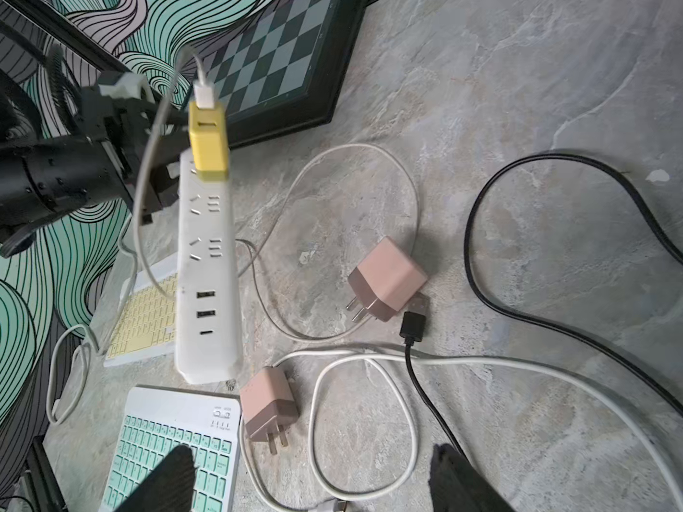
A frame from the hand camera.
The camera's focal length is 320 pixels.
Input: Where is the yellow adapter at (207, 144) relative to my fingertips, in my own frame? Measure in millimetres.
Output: left by 74, up by 64 and forward by 191
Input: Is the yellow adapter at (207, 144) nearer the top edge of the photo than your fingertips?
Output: yes
